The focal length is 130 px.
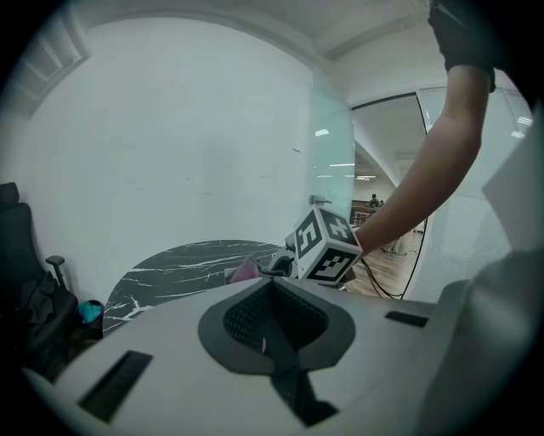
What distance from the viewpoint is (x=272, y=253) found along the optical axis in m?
0.657

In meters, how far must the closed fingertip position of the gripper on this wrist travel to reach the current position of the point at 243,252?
0.563

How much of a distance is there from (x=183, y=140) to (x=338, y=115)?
62.86 inches

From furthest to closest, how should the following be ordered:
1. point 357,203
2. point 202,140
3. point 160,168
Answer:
point 357,203 → point 202,140 → point 160,168

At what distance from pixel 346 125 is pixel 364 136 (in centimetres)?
124.6

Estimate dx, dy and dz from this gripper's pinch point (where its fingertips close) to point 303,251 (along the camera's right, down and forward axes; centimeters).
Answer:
(3.3, -0.8, 4.8)

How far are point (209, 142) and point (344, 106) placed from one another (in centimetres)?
173.0

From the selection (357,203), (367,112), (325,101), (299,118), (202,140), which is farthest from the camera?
(357,203)

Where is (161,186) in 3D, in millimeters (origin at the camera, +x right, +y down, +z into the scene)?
(-605, -162, 569)

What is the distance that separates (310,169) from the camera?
3.569 ft

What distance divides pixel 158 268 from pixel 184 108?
85.8 cm

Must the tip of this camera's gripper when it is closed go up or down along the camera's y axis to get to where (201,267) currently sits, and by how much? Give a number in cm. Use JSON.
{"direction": "down", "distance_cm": 14.9}

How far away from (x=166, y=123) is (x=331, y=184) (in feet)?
4.694

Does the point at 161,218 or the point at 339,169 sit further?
the point at 339,169

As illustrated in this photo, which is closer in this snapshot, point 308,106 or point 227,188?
point 227,188

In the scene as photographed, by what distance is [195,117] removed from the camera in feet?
1.916

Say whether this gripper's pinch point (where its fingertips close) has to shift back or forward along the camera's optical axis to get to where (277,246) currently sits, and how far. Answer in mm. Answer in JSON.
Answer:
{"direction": "forward", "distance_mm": 644}

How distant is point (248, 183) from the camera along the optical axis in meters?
0.832

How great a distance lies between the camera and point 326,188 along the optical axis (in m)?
1.218

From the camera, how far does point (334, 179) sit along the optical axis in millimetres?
1256

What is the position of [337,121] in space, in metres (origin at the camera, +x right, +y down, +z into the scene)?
(0.748, -1.083, 1.172)

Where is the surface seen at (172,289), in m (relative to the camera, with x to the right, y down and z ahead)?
(-0.303, 0.225, 0.302)

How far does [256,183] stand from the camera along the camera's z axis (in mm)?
860

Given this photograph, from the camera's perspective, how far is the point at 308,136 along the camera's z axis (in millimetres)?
1028

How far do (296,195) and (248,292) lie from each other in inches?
40.03

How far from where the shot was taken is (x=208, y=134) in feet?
2.127

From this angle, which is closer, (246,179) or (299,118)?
(246,179)
